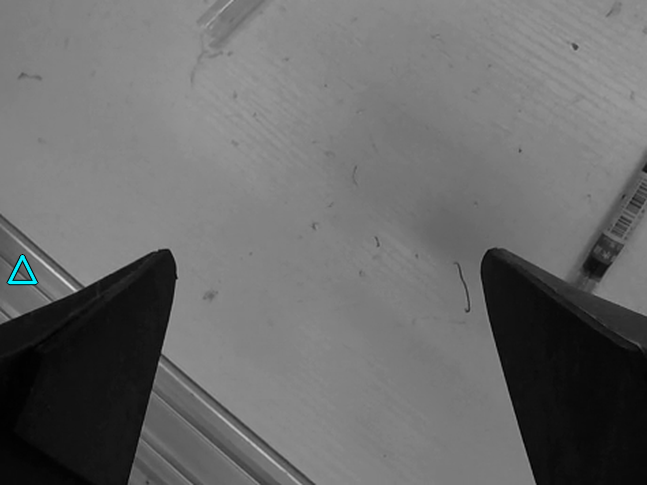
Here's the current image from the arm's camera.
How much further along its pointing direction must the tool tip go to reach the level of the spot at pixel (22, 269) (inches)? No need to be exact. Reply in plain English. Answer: The spot at pixel (22, 269) is 3 in ahead.
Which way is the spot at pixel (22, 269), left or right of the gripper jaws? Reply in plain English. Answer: The answer is left.
